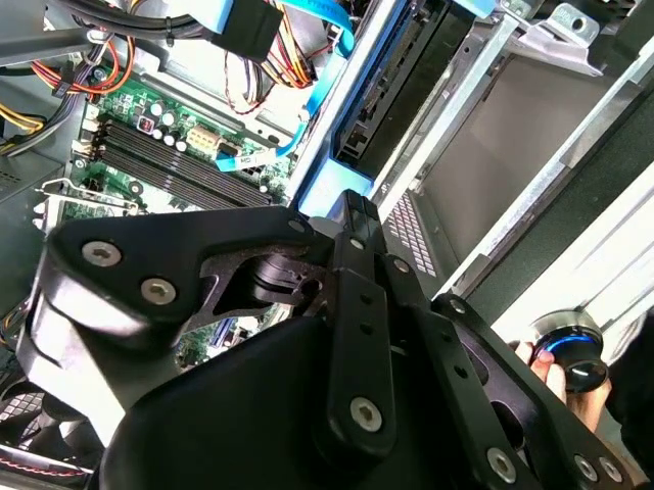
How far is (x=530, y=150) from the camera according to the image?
0.633ft

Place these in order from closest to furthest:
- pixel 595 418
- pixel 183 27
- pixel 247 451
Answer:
1. pixel 247 451
2. pixel 183 27
3. pixel 595 418

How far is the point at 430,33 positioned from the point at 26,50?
0.199 m

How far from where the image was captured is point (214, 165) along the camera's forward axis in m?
0.304

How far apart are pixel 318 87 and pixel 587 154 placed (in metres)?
0.139

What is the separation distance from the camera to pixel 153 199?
12.77 inches

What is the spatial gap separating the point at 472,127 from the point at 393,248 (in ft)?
0.404

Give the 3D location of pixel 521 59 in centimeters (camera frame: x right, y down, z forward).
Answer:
(11.8, -11.0, 24.1)

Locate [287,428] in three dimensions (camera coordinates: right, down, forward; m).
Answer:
(-0.006, 0.029, 0.064)

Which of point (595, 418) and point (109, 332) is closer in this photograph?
point (109, 332)

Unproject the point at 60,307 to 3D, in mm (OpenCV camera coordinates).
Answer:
(-46, 11, 69)

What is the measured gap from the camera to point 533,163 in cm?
18.5

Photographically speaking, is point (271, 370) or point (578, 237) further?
point (578, 237)

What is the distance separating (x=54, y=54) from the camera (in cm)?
22.1

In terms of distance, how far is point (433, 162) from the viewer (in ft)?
1.033

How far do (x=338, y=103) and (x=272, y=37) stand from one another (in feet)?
0.189

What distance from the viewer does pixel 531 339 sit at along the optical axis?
0.394 metres

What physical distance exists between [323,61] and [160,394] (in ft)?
0.843

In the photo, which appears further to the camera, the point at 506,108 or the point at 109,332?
the point at 506,108

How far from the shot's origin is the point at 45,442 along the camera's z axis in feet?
0.942

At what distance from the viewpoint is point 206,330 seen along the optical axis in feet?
1.301

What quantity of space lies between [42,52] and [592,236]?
16.40 inches

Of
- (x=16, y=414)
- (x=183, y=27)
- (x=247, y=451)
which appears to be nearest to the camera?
(x=247, y=451)
